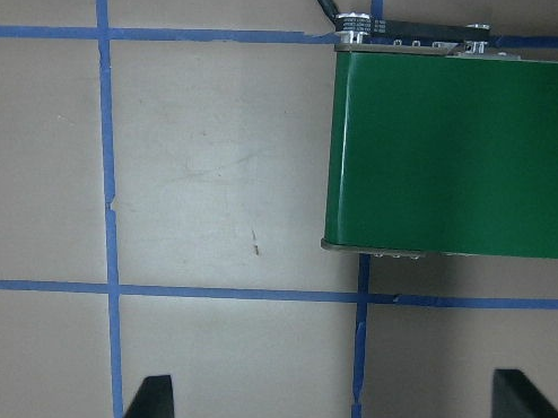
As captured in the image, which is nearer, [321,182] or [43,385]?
[321,182]

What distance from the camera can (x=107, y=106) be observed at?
472mm

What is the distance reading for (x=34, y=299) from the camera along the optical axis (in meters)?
0.518

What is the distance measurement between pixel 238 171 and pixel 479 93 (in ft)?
0.704

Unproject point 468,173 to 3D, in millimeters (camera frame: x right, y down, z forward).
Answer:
(145, -27, 398)

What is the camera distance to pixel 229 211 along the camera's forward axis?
0.488 meters

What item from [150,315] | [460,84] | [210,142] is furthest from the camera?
[150,315]

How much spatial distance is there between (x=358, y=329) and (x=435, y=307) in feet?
0.249

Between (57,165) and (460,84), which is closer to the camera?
(460,84)

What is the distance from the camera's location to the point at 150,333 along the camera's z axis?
0.520 m

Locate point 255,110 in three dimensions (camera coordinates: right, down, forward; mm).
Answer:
(-21, -88, 466)

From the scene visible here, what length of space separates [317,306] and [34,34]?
0.357m

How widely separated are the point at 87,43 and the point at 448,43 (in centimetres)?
30.7

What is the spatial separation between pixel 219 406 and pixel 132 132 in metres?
0.283

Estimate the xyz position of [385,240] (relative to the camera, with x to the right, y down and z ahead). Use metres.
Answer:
(0.083, 0.024, 0.409)

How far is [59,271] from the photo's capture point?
20.09 inches

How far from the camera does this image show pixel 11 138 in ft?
1.586

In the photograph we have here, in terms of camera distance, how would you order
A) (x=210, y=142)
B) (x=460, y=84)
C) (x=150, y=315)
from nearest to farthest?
(x=460, y=84) → (x=210, y=142) → (x=150, y=315)

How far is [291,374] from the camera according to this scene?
52.2cm

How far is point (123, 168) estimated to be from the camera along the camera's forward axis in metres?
0.484

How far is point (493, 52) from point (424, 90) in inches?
4.22

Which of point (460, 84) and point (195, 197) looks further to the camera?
point (195, 197)

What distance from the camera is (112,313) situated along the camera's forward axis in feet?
1.697
